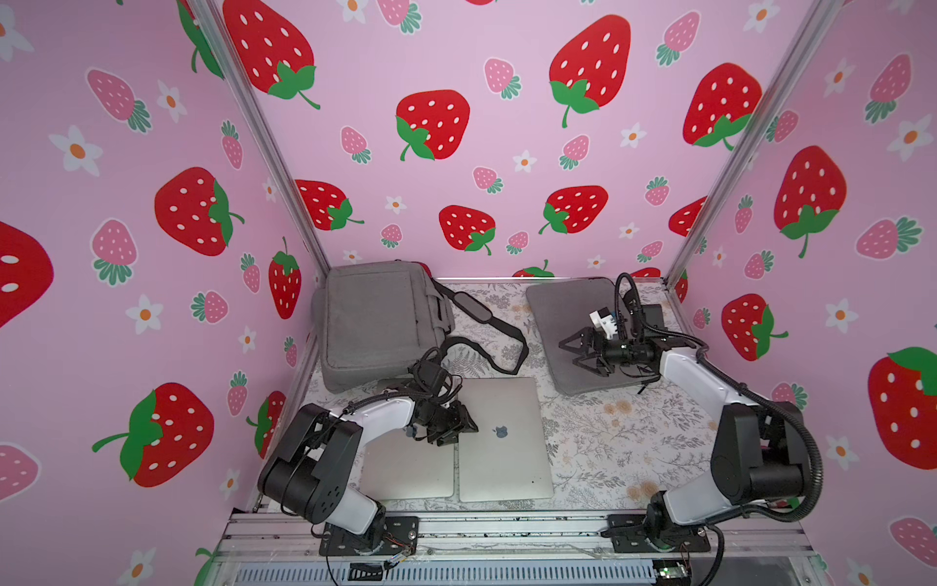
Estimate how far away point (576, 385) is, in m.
0.960
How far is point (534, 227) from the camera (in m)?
1.119
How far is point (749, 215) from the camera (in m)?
0.915
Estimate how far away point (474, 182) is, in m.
1.001
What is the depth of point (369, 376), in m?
0.969
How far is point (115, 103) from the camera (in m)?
0.540
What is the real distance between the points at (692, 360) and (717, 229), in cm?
66.9
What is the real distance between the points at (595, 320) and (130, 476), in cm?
90.7
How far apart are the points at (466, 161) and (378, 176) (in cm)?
24.5
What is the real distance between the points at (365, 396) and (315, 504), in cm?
54.9
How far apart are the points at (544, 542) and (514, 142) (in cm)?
94.0
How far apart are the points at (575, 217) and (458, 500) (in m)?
0.848
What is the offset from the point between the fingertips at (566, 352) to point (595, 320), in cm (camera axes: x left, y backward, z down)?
-6.5, 1.1, -8.0
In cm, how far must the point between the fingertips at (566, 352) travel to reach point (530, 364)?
18.8
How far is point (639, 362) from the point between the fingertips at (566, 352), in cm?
19.2
